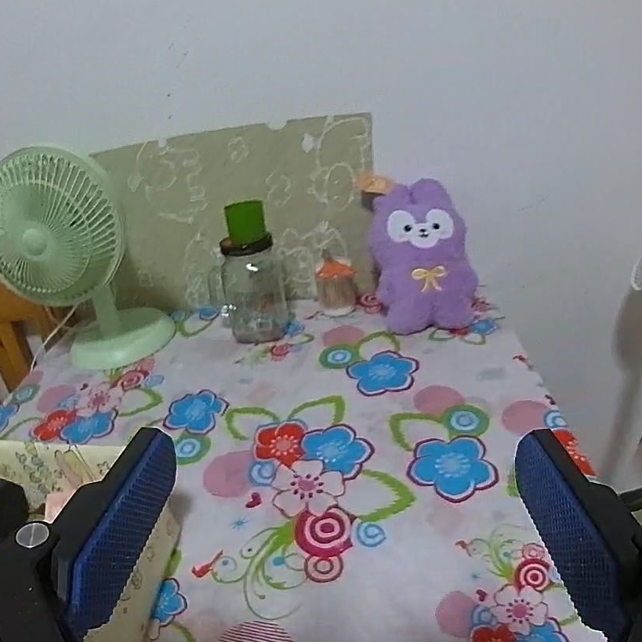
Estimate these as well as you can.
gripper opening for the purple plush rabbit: 120mm
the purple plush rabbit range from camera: 619mm
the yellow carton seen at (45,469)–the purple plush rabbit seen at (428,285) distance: 487mm
